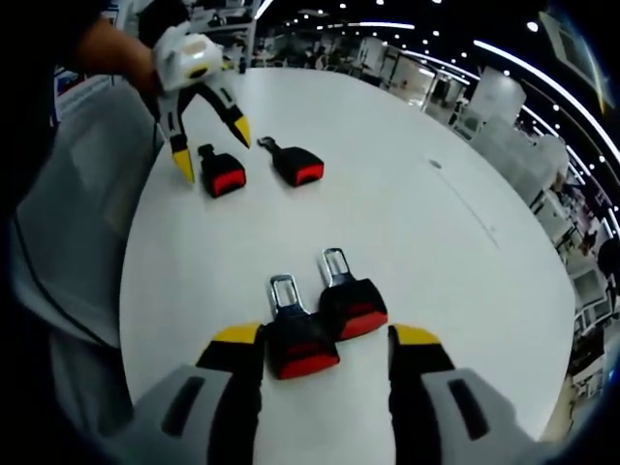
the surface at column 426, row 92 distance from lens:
3463 millimeters
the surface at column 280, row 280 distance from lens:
185 millimeters
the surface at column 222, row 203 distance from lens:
231 millimeters
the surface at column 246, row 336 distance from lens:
86 millimeters
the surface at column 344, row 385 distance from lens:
136 millimeters
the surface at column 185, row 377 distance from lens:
50 millimeters
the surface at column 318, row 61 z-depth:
3557 millimeters
